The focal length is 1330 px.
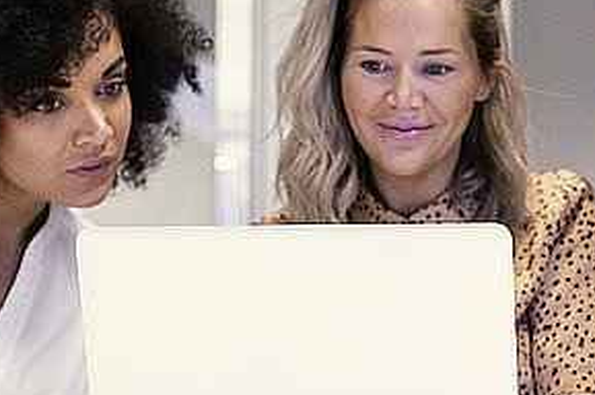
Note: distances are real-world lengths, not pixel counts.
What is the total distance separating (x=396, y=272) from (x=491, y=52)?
0.94m

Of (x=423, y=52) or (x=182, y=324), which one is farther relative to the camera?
(x=423, y=52)

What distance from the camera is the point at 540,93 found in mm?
2466

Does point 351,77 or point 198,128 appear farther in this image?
point 198,128

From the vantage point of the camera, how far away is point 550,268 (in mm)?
1670

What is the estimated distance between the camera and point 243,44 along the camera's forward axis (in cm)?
242

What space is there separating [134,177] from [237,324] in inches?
48.5

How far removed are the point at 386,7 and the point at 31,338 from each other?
66 cm

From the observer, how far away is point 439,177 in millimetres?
1822

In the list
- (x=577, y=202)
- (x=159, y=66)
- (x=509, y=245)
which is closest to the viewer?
(x=509, y=245)

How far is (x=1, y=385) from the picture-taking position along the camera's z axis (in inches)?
69.9

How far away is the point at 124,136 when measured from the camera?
76.2 inches

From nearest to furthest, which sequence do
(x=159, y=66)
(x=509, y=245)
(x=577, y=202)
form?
(x=509, y=245), (x=577, y=202), (x=159, y=66)

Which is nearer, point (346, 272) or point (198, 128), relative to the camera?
point (346, 272)

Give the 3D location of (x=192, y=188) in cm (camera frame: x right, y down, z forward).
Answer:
(-19, -2, 237)

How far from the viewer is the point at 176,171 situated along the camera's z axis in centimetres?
236

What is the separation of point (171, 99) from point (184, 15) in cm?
15

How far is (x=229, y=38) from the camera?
241 cm

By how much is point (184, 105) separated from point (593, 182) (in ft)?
2.50

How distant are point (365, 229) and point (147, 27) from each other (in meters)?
1.19

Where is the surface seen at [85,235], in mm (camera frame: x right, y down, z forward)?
(-158, 28, 999)

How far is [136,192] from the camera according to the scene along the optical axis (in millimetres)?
2330

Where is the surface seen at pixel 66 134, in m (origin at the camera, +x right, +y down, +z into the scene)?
(-0.32, -0.09, 1.85)
